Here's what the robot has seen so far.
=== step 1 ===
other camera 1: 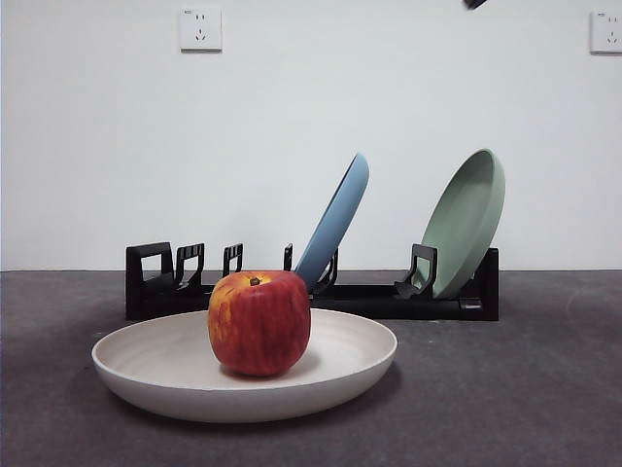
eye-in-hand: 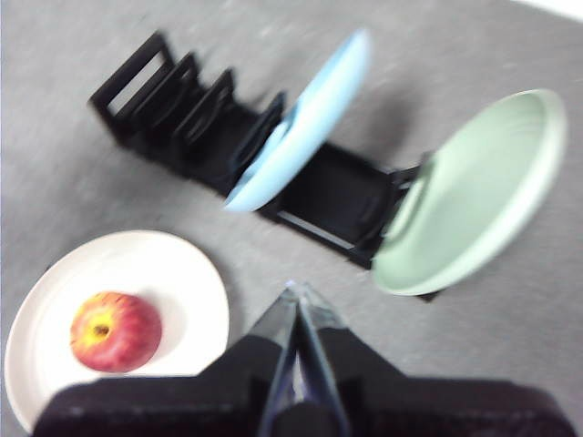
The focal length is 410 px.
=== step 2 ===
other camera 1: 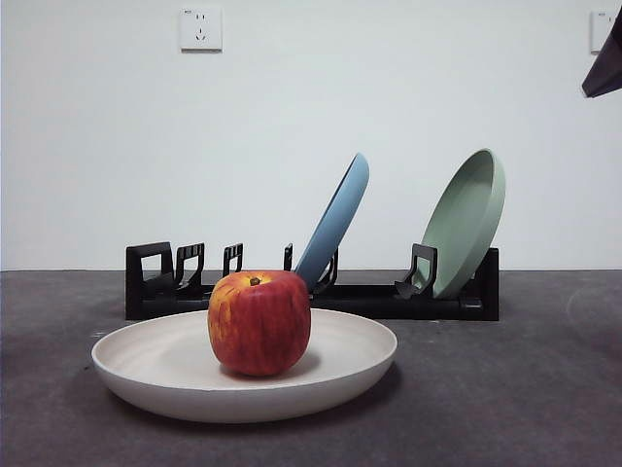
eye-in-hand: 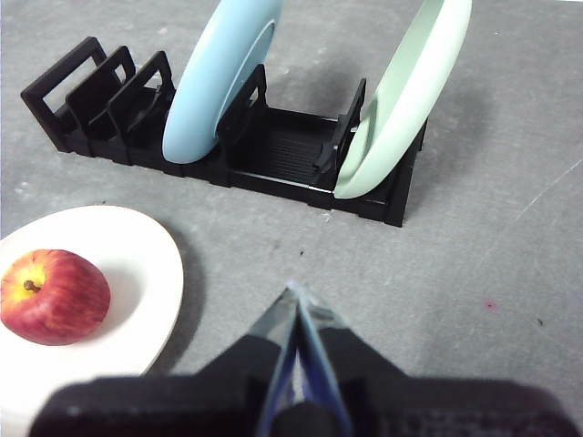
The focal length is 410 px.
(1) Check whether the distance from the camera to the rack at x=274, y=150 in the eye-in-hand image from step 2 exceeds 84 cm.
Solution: nope
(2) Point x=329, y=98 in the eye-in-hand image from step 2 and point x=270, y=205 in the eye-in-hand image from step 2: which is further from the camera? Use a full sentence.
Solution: Given point x=329, y=98 in the eye-in-hand image from step 2 and point x=270, y=205 in the eye-in-hand image from step 2, the farther one from the lens is point x=329, y=98 in the eye-in-hand image from step 2.
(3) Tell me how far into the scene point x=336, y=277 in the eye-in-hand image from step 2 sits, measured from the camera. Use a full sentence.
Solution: The camera sees point x=336, y=277 in the eye-in-hand image from step 2 at a depth of 35.6 cm.
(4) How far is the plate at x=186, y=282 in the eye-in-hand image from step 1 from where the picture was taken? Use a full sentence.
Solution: The plate at x=186, y=282 in the eye-in-hand image from step 1 sits 41.9 cm from the camera.
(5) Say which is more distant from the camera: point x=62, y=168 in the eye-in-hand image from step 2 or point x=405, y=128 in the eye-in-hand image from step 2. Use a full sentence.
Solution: Looking at point x=62, y=168 in the eye-in-hand image from step 2 and point x=405, y=128 in the eye-in-hand image from step 2, the one further back is point x=62, y=168 in the eye-in-hand image from step 2.
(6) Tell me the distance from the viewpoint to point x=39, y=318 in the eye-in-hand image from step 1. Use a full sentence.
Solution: The image puts point x=39, y=318 in the eye-in-hand image from step 1 at a depth of 40.0 cm.
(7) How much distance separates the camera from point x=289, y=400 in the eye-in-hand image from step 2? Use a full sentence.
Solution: From the lens, point x=289, y=400 in the eye-in-hand image from step 2 is about 11.0 cm away.
